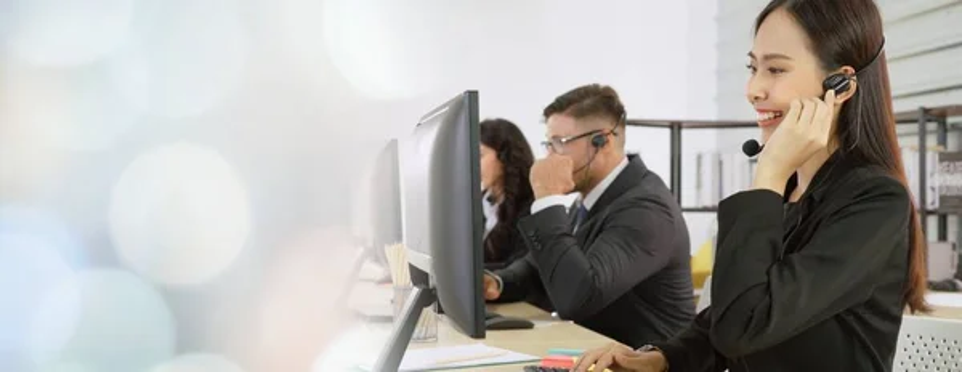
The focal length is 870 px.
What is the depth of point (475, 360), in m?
1.572
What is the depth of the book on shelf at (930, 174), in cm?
349.5
